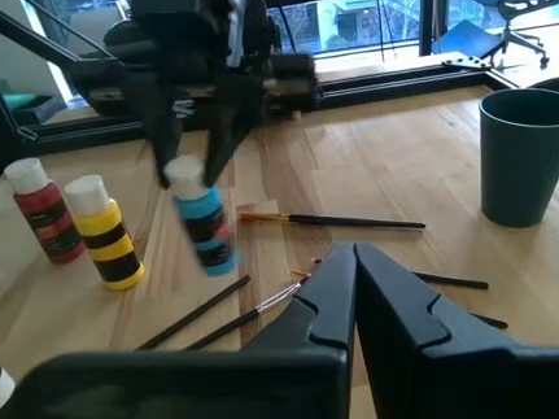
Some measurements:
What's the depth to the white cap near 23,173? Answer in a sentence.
That's 35.0 cm.
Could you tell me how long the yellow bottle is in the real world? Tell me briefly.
Roughly 10.1 cm at its longest.
